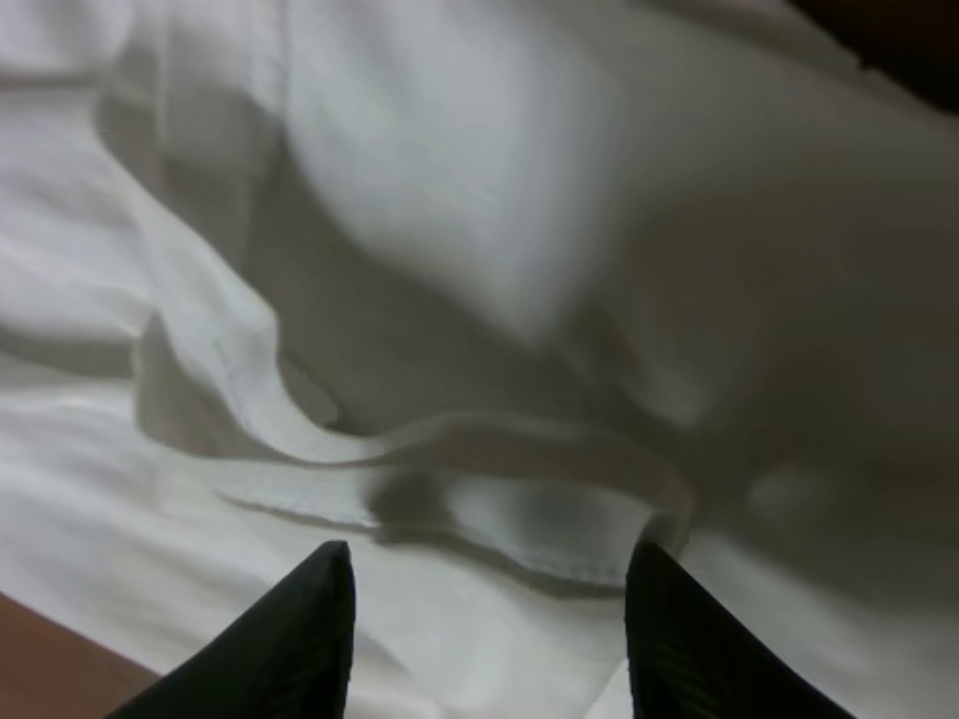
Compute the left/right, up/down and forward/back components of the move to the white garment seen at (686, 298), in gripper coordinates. Right 3 cm, then up 4 cm, then forward 2 cm
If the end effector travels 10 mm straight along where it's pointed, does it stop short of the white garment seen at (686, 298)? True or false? True
